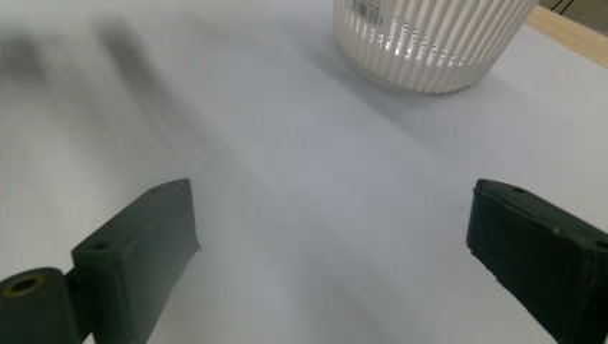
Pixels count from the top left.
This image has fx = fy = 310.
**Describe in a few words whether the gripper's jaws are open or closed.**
Open, with nothing between them

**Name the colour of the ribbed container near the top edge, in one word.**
White

**Is pixel column 310, row 177 or pixel column 416, row 313 the nearer one?**
Pixel column 416, row 313

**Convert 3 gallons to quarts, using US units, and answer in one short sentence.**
Three US gallons is 12 quarts.

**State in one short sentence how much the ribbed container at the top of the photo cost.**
I can't tell its price from the photo.

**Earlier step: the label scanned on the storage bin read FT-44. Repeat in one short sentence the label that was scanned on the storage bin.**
The scanned label was FT-44.

**Estimate depth: pixel column 370, row 165. A rough figure will do.**
212 mm

